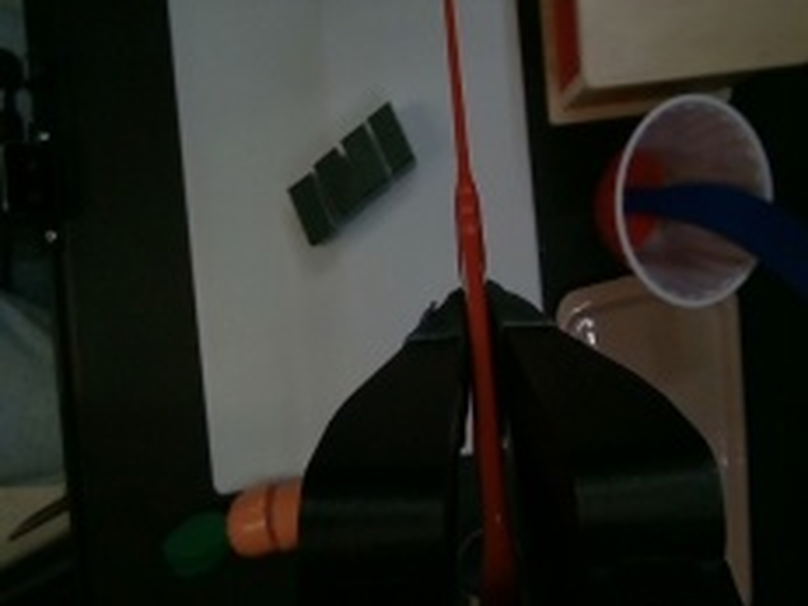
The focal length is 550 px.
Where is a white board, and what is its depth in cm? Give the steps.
Position in the image: (281, 47)
Edge pixels: (188, 187), (526, 155)
Span in pixels = √((526 - 188)² + (187 - 155)²) = 340 px
True span ≈ 27.0 cm
Distance from the camera = focal length · true span / span in pixels = 550 · 27.0 / 340 = 43.7 cm
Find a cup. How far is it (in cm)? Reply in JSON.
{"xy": [687, 138], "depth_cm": 37.8}
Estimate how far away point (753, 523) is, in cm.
45.1
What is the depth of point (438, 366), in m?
0.10
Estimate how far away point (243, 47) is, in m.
0.43
